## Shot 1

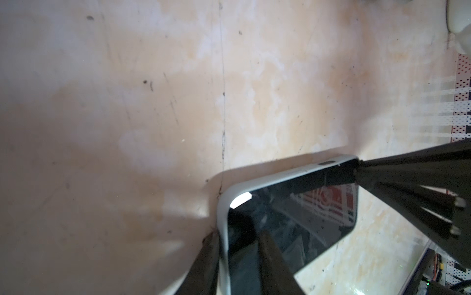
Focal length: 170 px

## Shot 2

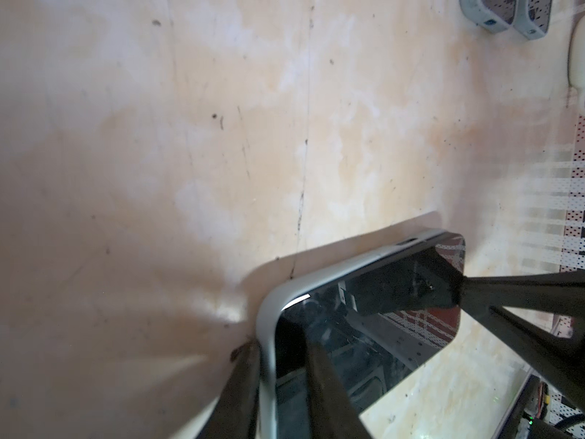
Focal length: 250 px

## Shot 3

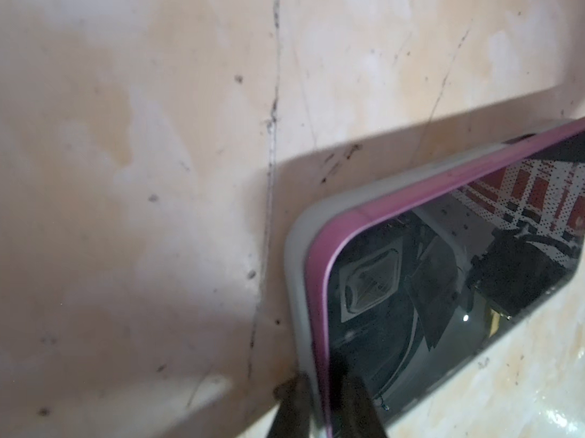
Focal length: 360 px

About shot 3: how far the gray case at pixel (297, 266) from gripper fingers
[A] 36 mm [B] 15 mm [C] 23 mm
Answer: [A]
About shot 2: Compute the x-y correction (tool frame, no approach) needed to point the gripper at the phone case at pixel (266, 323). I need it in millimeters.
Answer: 6 mm to the left / 14 mm up.
